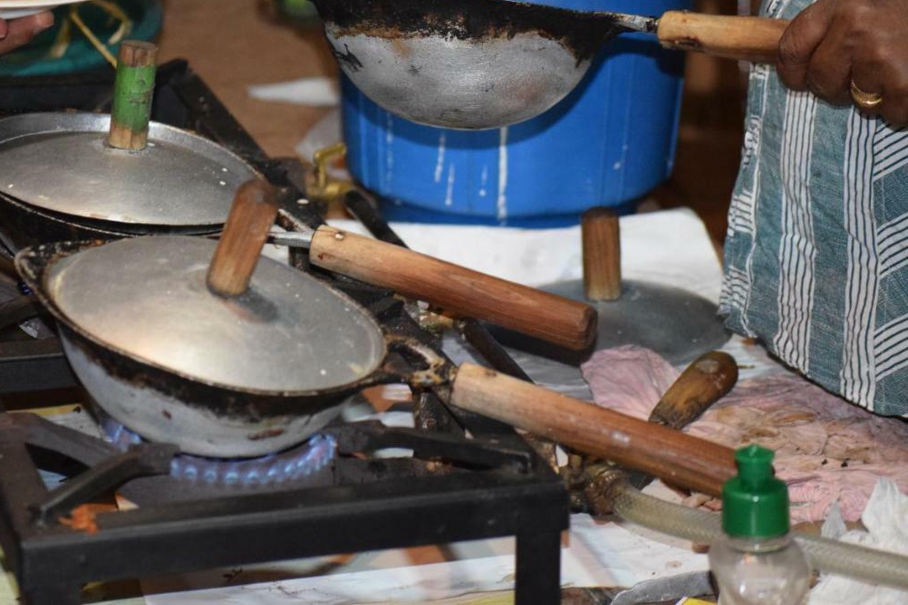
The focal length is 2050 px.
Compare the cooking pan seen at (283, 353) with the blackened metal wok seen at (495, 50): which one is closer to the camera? I'd say the cooking pan.
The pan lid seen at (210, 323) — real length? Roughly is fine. It measures roughly 7in.
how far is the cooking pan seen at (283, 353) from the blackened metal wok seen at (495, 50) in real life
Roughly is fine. Just about 12in.
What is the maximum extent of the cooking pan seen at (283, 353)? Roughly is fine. It's about 15in long.
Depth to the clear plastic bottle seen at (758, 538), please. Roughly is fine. Roughly 41in from the viewpoint.
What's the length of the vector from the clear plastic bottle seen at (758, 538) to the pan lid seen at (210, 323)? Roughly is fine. It comes to 12in.
